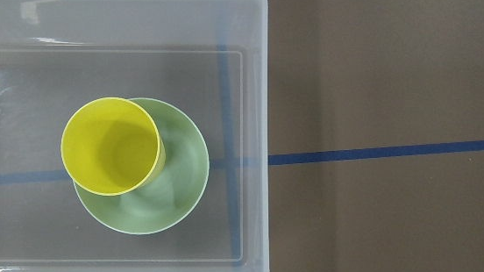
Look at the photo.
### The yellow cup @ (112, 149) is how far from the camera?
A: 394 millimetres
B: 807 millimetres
A: 394 millimetres

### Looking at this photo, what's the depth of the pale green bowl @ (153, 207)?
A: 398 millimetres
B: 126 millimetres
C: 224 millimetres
A: 398 millimetres

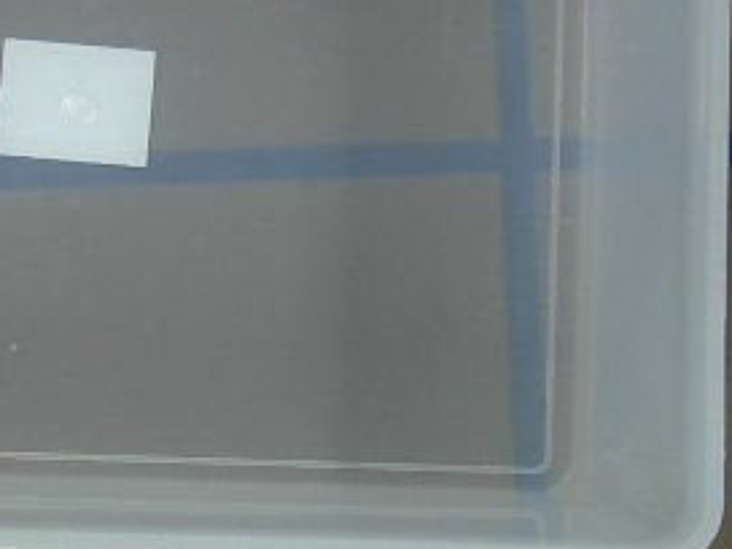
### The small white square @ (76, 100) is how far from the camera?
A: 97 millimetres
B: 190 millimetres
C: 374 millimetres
C: 374 millimetres

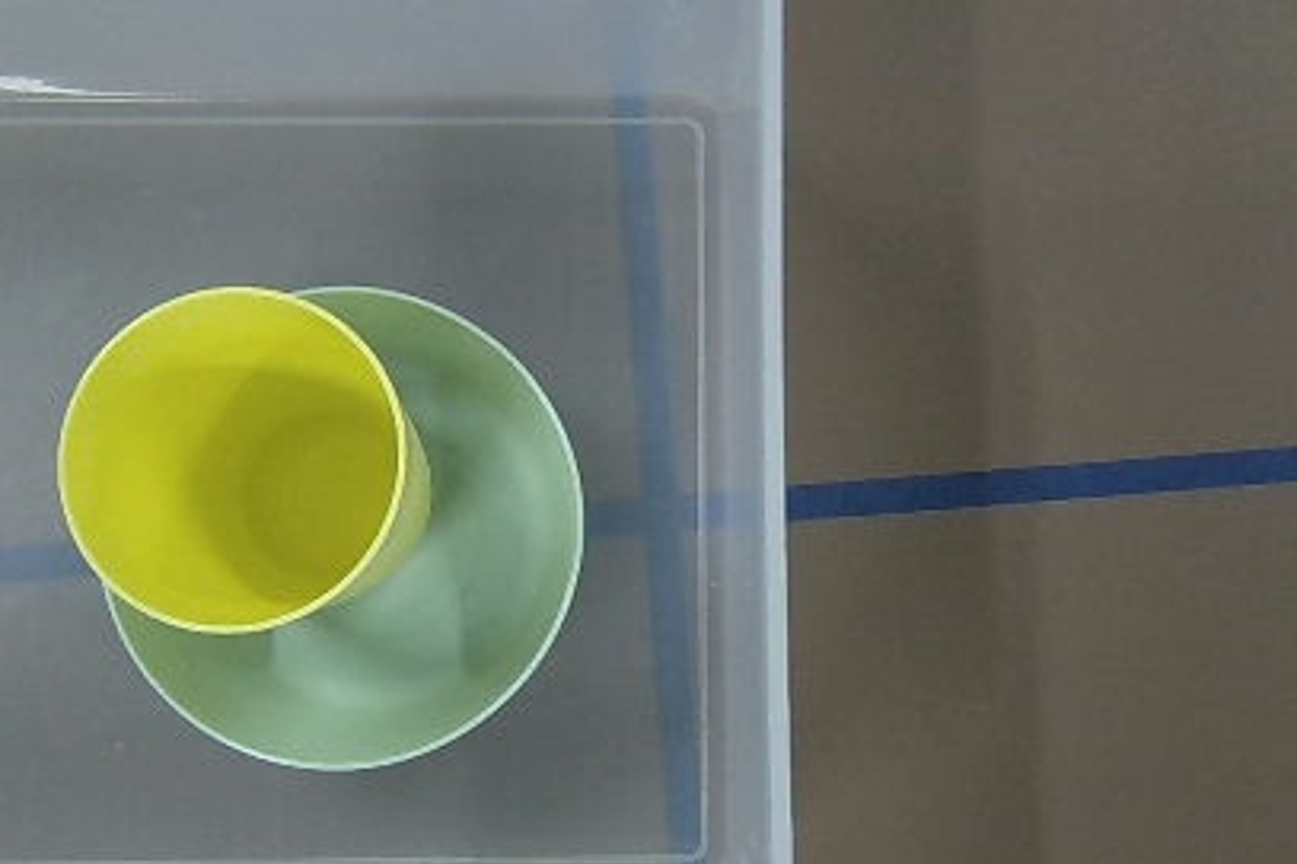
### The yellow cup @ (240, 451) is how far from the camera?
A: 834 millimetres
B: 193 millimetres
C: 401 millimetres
C: 401 millimetres

